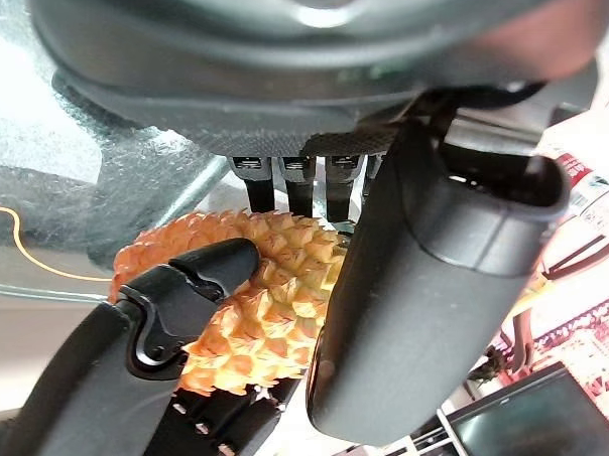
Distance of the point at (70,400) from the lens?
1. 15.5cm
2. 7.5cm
2.
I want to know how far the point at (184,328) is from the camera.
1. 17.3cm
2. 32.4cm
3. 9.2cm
3.
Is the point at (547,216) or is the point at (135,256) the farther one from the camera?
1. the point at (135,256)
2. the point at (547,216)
1.
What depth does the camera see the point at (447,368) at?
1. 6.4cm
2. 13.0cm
1.
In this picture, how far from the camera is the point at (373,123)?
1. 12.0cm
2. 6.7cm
2.
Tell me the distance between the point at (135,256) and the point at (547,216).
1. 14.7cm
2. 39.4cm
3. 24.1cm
1.
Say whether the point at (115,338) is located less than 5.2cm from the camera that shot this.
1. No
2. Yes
1.
